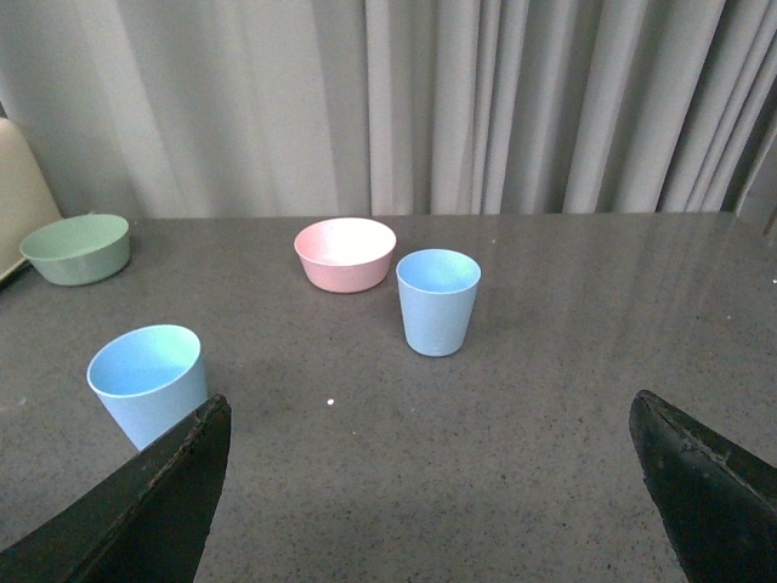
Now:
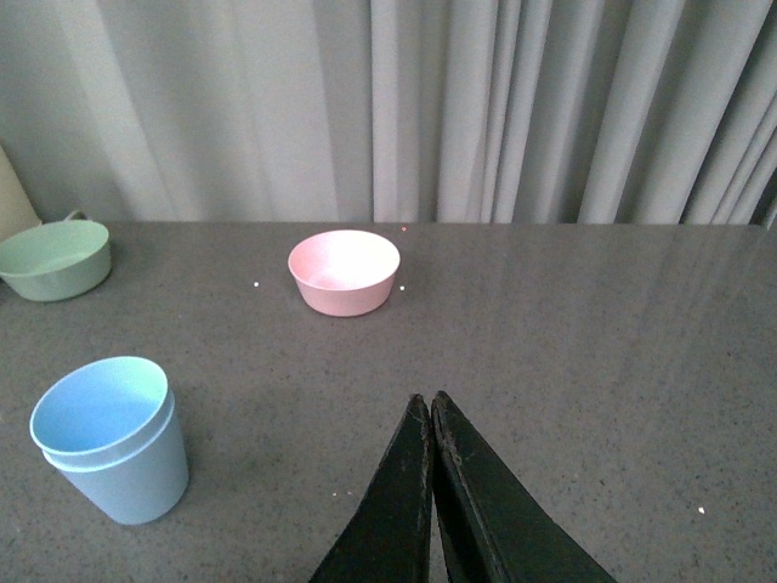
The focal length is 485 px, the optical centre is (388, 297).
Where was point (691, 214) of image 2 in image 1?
[666, 202]
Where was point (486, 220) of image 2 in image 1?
[476, 211]
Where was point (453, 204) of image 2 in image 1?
[445, 198]
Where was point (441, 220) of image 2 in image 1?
[434, 212]
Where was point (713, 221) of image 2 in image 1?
[687, 209]
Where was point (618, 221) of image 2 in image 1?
[599, 210]
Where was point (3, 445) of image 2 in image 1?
[41, 400]
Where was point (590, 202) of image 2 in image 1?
[572, 193]
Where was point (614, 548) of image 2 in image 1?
[590, 470]
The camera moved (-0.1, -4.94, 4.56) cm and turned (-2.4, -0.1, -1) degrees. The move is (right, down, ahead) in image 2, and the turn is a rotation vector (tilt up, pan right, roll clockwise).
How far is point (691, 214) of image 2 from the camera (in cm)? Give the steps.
Match in image 1: (666, 202)
Lens distortion: small
Without the rotation = (666, 202) rotated by (2.4, 0.1, 1) degrees = (671, 186)
Parallax in y = 186 - 214 = -28 px
Pixels from centre = 186 - 297 = -111 px
Depth = (focal length × move down - pixels from centre × move ahead) / parallax = (485 × (-4.94) - (-111) × 4.56) / (-28) = (-2395.9 - (-506.16)) / (-28) = -1889.74 / (-28) = 67.5 cm
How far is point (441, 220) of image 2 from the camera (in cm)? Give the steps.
Match in image 1: (434, 212)
Lens distortion: small
Without the rotation = (434, 212) rotated by (2.4, 0.1, 1) degrees = (437, 192)
Parallax in y = 192 - 220 = -28 px
Pixels from centre = 192 - 297 = -105 px
Depth = (focal length × move down - pixels from centre × move ahead) / parallax = (485 × (-4.94) - (-105) × 4.56) / (-28) = (-2395.9 - (-478.8)) / (-28) = -1917.1 / (-28) = 68.5 cm
